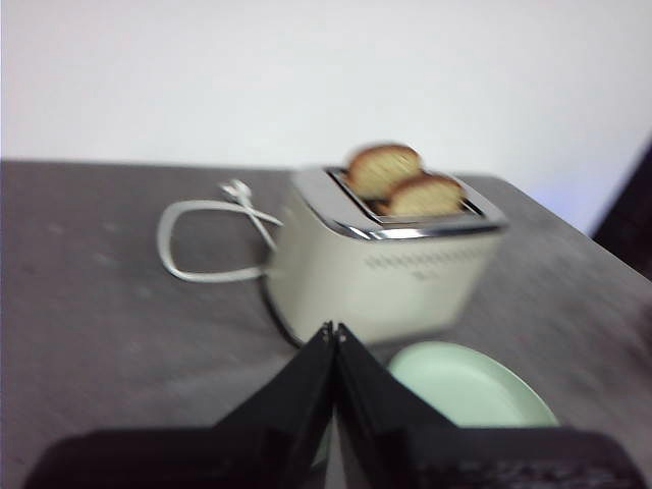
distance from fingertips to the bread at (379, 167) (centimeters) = 40.7
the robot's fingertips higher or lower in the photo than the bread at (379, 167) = lower
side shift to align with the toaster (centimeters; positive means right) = +6.3
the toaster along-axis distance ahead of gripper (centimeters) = 31.9
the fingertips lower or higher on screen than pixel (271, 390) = higher
